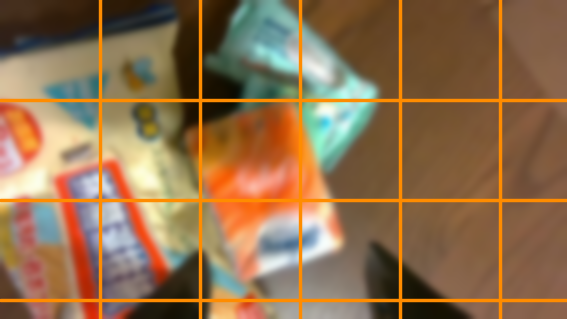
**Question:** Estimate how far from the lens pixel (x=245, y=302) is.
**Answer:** ~0.180 metres

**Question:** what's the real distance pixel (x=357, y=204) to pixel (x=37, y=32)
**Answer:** ~0.239 metres

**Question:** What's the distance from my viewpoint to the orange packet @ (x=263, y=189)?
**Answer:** ~0.136 metres

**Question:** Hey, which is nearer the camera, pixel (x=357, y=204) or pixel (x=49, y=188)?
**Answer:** pixel (x=49, y=188)

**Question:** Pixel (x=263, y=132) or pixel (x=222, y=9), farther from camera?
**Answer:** pixel (x=222, y=9)

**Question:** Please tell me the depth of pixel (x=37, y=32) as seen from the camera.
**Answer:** ~0.182 metres

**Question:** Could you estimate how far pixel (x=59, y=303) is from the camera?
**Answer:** ~0.152 metres

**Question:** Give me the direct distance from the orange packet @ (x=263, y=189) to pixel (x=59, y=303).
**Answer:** ~0.119 metres

